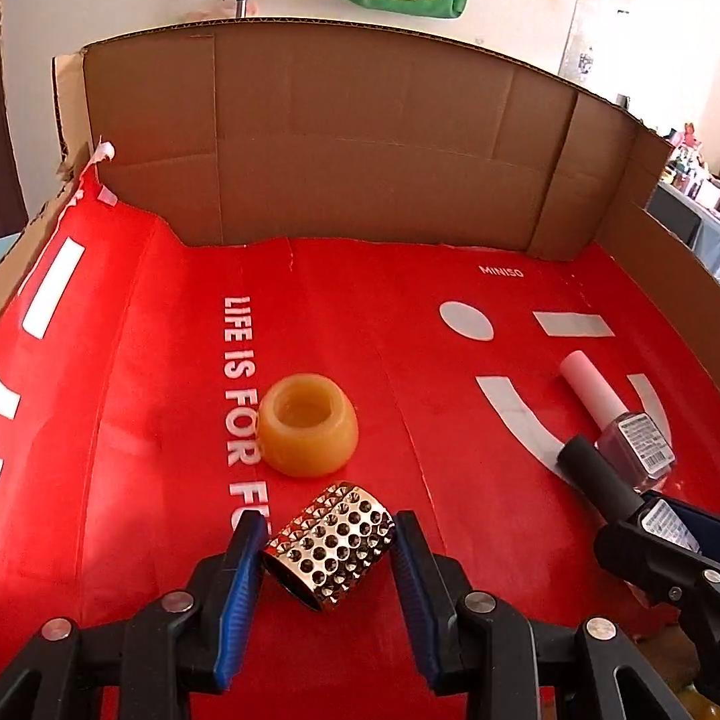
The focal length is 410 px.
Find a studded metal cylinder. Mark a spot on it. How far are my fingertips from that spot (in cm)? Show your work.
Where the fingertips would meet: pixel (325, 526), depth ≈ 13.1 cm
Studded metal cylinder: pixel (342, 533), depth ≈ 10.5 cm
Forward = object depth − fingertip depth = 10.5 − 13.1 = -2.6 cm
Right of the fingertips ≈ 0.5 cm
Down from the fingertips ≈ -0.5 cm
Straight-line distance = √(forward² + right² + down²) = √((-2.6)² + 0.5² + (-0.5)²) = 2.7 cm
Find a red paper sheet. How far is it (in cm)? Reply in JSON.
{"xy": [82, 506], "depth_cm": 10.9}
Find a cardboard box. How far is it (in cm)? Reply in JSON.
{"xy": [249, 130], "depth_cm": 17.6}
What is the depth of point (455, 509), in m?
0.14
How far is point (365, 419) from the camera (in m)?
0.16
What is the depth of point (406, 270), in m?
0.23
